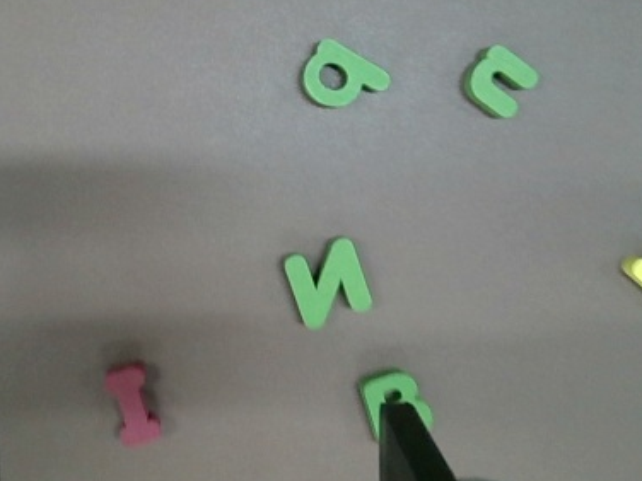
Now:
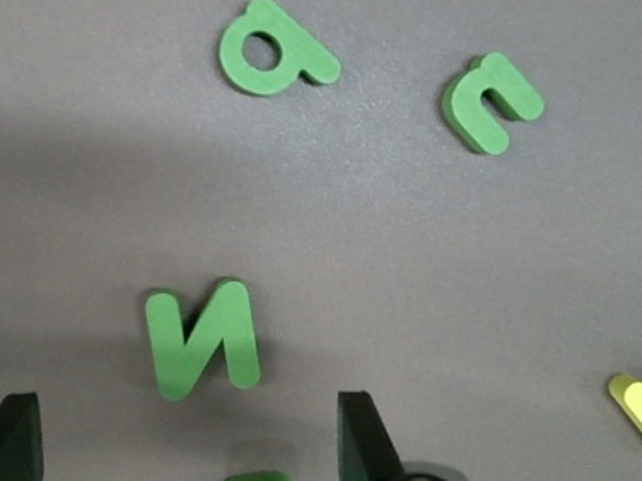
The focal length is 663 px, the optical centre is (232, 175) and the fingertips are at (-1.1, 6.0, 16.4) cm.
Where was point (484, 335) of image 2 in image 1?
[523, 245]
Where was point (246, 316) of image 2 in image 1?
[355, 262]
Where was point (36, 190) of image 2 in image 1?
[192, 201]
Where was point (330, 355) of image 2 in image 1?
[418, 279]
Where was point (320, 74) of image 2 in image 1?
[376, 84]
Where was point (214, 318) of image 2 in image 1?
[332, 267]
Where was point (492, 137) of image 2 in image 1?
[505, 105]
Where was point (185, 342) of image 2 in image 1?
[316, 287]
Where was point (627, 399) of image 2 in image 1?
[636, 273]
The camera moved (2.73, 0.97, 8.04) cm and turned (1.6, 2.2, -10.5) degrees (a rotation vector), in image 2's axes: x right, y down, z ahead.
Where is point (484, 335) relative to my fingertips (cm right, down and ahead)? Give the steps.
In image 1: (523, 245)
Lens distortion: small
Corrected for the turn = (523, 245) rotated by (-1.6, -2.2, 10.5) degrees = (475, 312)
Parallax in y = 312 - 335 = -23 px
Pixels from centre = 312 - 175 = 137 px
Depth = (focal length * move down - pixels from centre * move ahead) / parallax = (663 * 0.97 - 137 * 8.04) / (-23) = (643.11 - 1101.48) / (-23) = -458.37 / (-23) = 19.9 cm
Right of the camera = (x - centre x) * depth / focal length = (484 - 232) * 19.9 / 663 = 7.6 cm
Down from the camera = (y - centre y) * depth / focal length = (335 - 175) * 19.9 / 663 = 4.8 cm
Offset = (right, down, depth) - fingertips = (7.6, 4.8, 19.9) - (-1.1, 6.0, 16.4) = (8.7, -1.2, 3.5) cm
Would the fingertips close on that exact spot? no
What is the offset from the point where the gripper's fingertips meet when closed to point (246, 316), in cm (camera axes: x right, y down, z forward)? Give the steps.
In image 1: (355, 262)
Lens distortion: small
Corrected for the turn = (355, 262) rotated by (-1.6, -2.2, 10.5) degrees = (310, 299)
Parallax in x = 310 - 246 = 64 px
Pixels from centre = 310 - 232 = 78 px
Depth = (focal length * move right - pixels from centre * move ahead) / parallax = (663 * 2.73 - 78 * 8.04) / 64 = (1809.99 - 627.12) / 64 = 1182.87 / 64 = 18.5 cm
Right of the camera = (x - centre x) * depth / focal length = (246 - 232) * 18.5 / 663 = 0.4 cm
Down from the camera = (y - centre y) * depth / focal length = (316 - 175) * 18.5 / 663 = 3.9 cm
Offset = (right, down, depth) - fingertips = (0.4, 3.9, 18.5) - (-1.1, 6.0, 16.4) = (1.5, -2.1, 2.1) cm
Would the fingertips close on that exact spot? no
